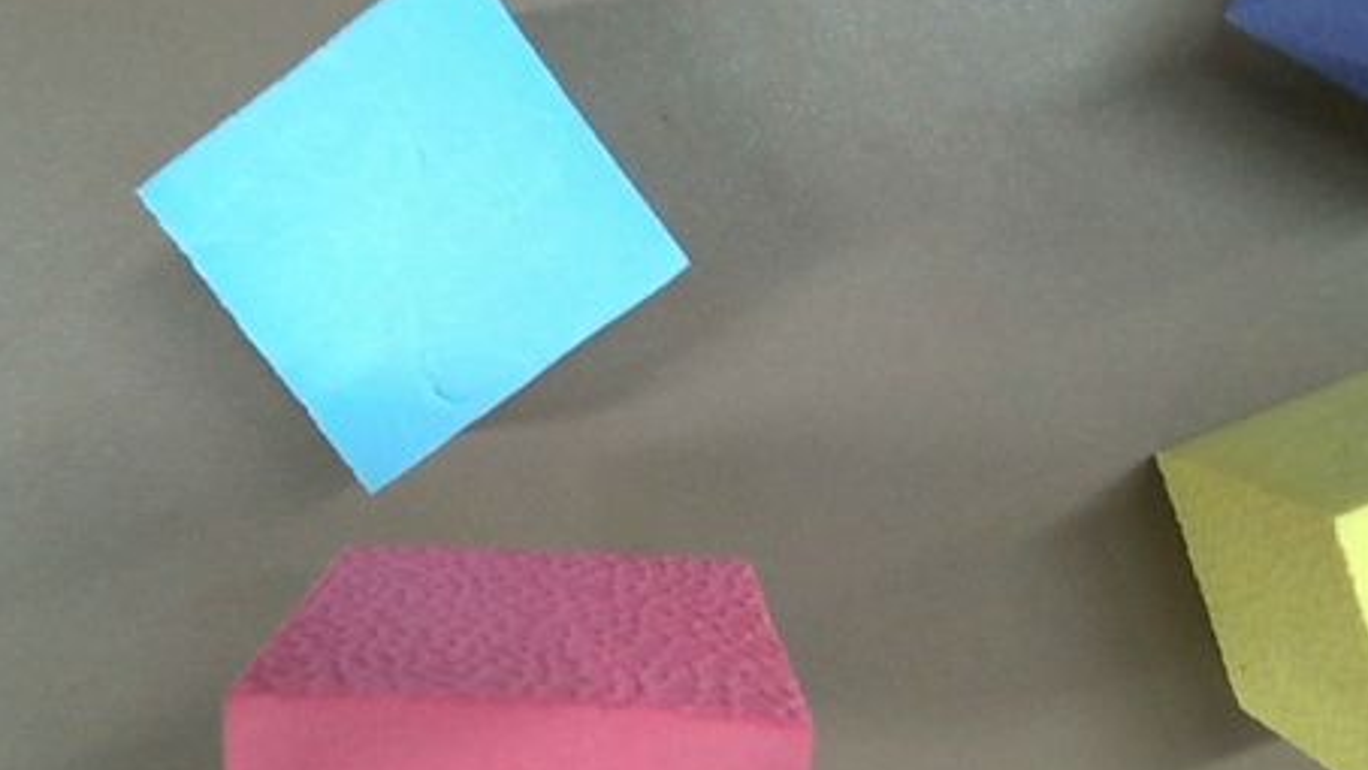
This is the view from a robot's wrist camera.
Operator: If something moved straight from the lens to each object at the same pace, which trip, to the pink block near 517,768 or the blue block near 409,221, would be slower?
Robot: the blue block
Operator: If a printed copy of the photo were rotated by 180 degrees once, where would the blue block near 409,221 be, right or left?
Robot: right
